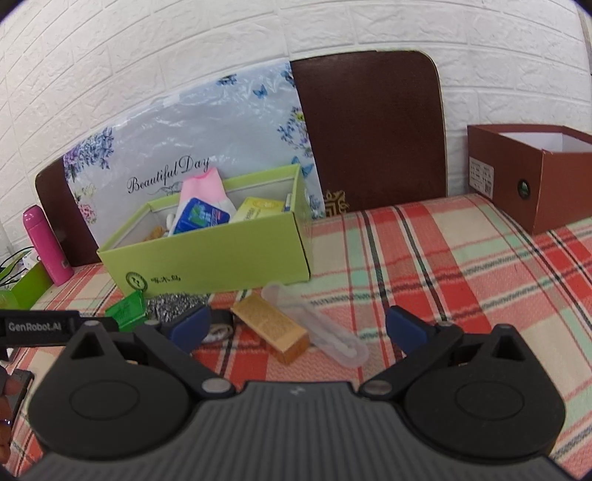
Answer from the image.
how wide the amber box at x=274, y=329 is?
approx. 3.1 centimeters
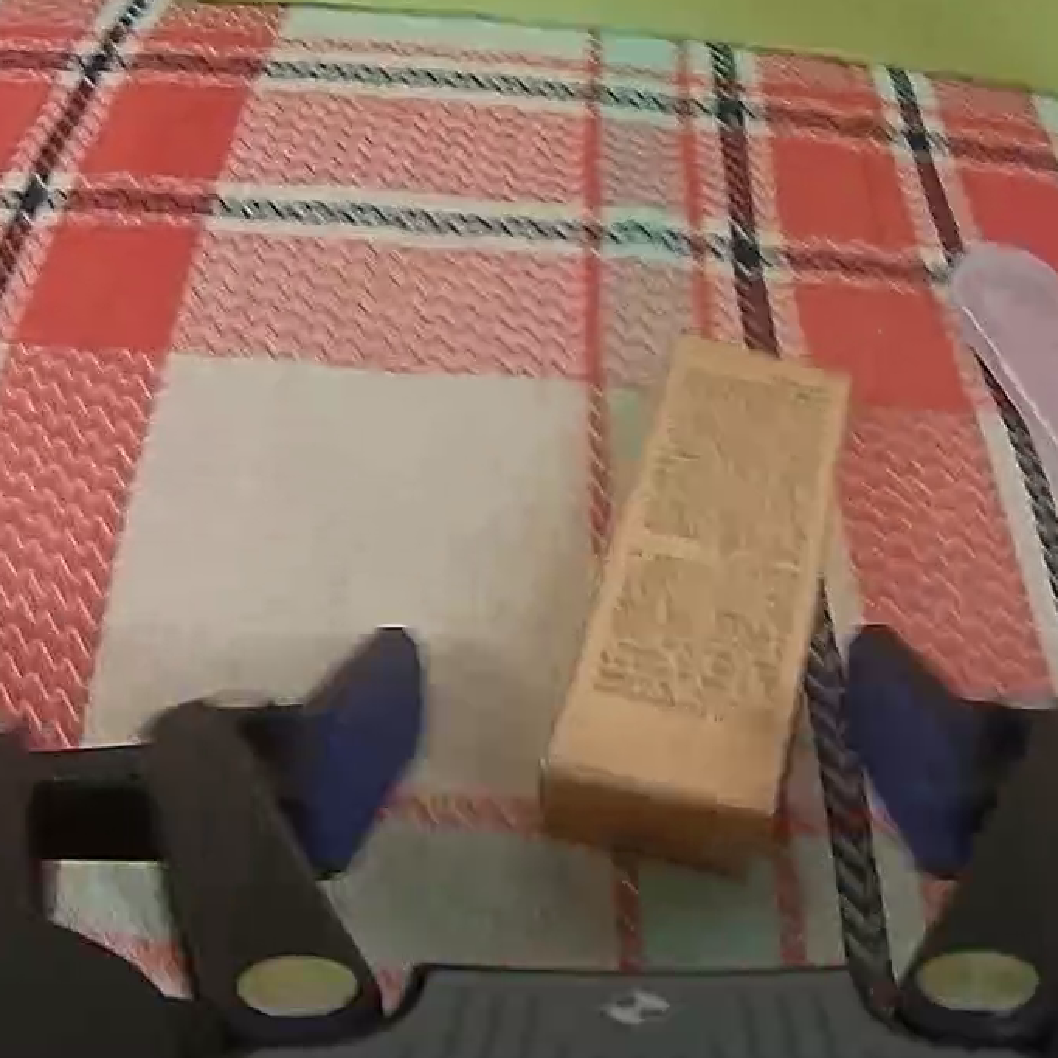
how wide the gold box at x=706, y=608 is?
approx. 3.0 centimeters
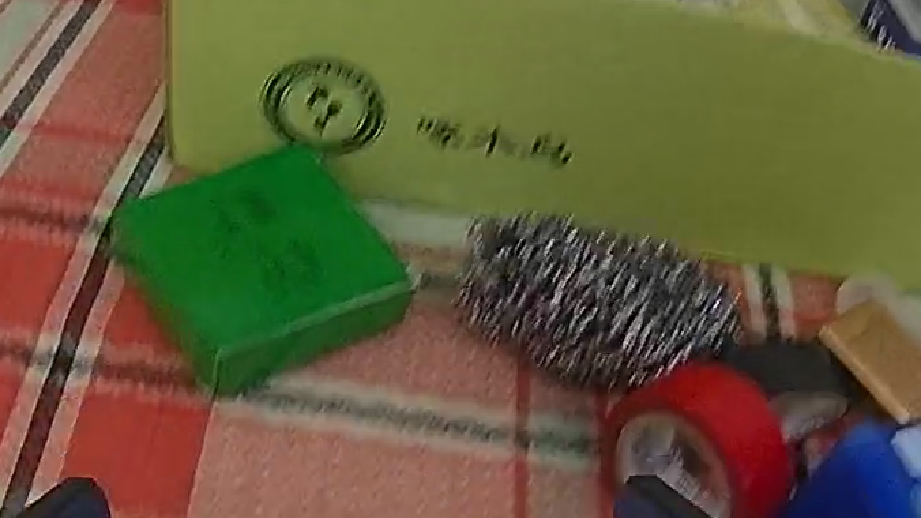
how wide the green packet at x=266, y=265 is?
approx. 6.4 centimeters
